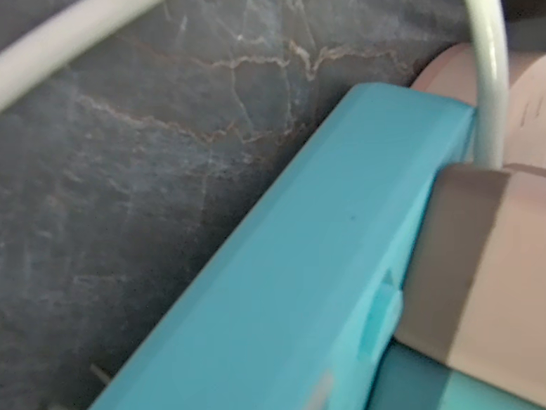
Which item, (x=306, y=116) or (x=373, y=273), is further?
(x=306, y=116)

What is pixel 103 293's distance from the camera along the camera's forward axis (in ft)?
0.319

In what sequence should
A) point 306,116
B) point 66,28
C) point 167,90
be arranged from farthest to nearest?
point 306,116 → point 167,90 → point 66,28

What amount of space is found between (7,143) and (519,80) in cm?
15.1

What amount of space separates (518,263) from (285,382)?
5.5cm

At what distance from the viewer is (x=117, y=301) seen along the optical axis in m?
0.101

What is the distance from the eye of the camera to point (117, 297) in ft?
0.330

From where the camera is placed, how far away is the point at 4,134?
0.234 ft

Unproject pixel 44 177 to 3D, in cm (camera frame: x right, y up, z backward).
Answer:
(-4.1, 0.5, -7.9)

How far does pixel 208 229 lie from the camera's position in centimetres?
11.7

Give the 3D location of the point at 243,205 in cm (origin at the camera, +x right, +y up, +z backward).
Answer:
(-0.9, 0.0, -12.5)

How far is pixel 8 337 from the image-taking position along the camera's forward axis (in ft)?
0.270

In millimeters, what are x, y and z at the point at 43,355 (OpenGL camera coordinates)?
(-47, -29, -90)

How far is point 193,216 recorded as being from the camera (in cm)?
11.2

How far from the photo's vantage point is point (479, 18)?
0.117m

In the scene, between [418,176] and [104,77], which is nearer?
[104,77]

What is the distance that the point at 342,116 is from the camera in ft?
0.402

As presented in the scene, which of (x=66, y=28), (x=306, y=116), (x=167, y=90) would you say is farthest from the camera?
(x=306, y=116)

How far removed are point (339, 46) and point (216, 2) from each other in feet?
0.154

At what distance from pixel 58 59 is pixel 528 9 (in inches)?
5.72

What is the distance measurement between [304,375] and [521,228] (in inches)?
2.11

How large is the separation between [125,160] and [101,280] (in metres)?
0.025

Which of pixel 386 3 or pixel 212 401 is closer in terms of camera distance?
pixel 212 401
